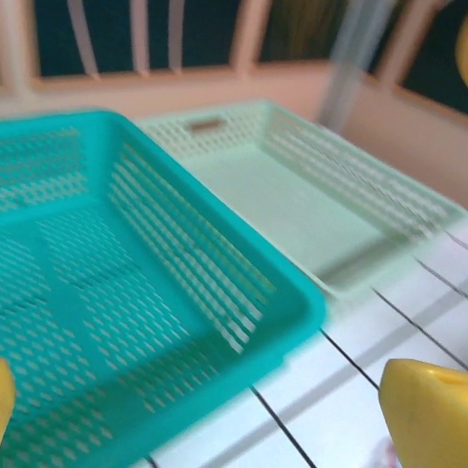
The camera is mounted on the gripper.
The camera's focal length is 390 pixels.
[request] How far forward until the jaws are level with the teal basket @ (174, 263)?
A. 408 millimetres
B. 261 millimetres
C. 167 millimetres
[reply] B
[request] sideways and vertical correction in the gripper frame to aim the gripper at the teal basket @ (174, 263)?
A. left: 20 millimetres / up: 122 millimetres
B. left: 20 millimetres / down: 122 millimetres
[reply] B
